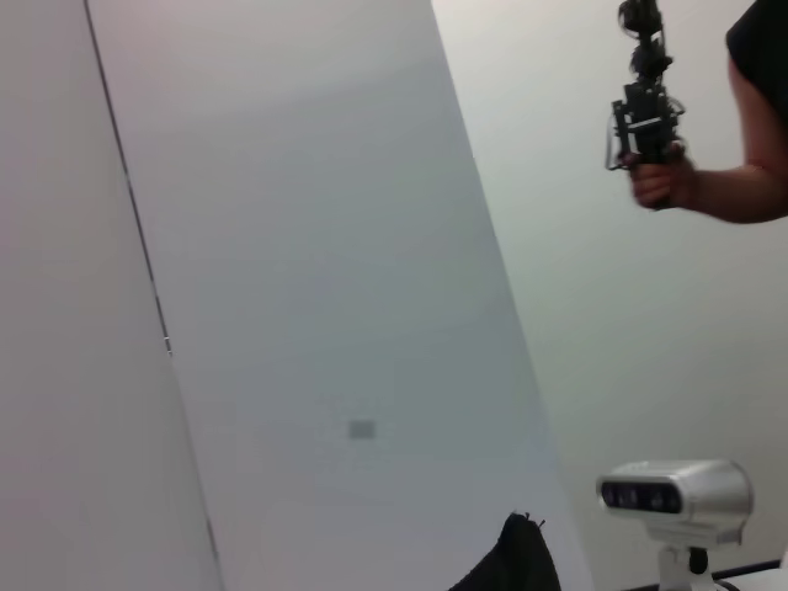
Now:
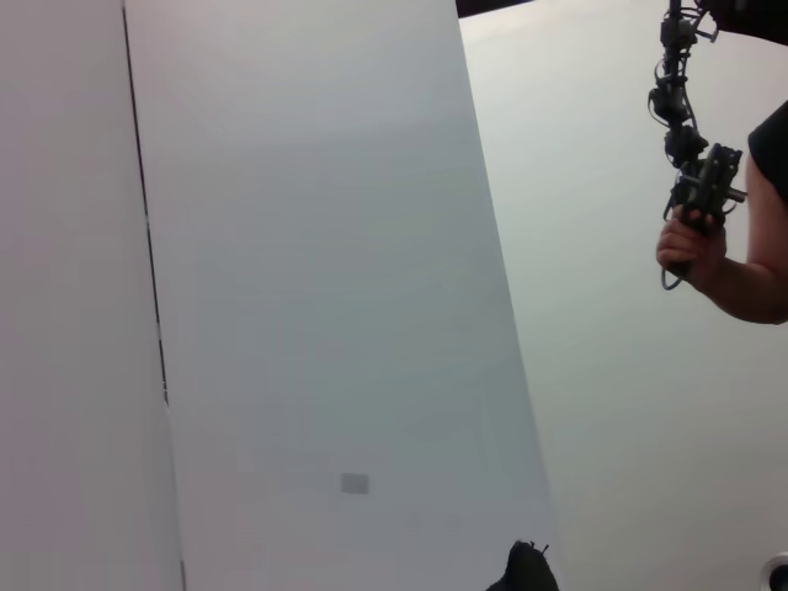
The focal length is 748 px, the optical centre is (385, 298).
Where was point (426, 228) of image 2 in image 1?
[407, 178]
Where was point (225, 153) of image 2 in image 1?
[201, 121]
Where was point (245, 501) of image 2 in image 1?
[261, 457]
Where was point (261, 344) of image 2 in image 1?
[259, 307]
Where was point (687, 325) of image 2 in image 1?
[676, 235]
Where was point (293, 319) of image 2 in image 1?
[287, 280]
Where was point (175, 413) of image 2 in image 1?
[184, 381]
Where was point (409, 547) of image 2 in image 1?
[420, 483]
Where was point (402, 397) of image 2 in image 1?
[399, 344]
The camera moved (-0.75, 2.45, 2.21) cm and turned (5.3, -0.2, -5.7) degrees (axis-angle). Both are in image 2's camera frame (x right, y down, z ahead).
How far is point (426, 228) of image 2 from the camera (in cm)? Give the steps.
Same point in image 1: (407, 178)
Lens distortion: small
With the camera's turn undone = (407, 178) rotated by (-5.3, 0.2, 5.7) degrees = (418, 251)
Disparity in y = 251 - 228 = 23 px
Pixels from centre = 251 - 298 = -47 px
Depth = (focal length * move down - pixels from centre * move ahead) / disparity = (748 * 2.45 - (-47) * 2.21) / 23 = (1832.6 - (-103.87)) / 23 = 1936.47 / 23 = 84.2 cm
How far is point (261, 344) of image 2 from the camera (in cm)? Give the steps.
Same point in image 1: (259, 307)
Lens distortion: small
With the camera's turn undone = (259, 307) rotated by (-5.3, 0.2, 5.7) degrees = (257, 364)
Disparity in y = 364 - 344 = 20 px
Pixels from centre = 364 - 298 = 66 px
Depth = (focal length * move down - pixels from centre * move ahead) / disparity = (748 * 2.45 - 66 * 2.21) / 20 = (1832.6 - 145.86) / 20 = 1686.74 / 20 = 84.3 cm
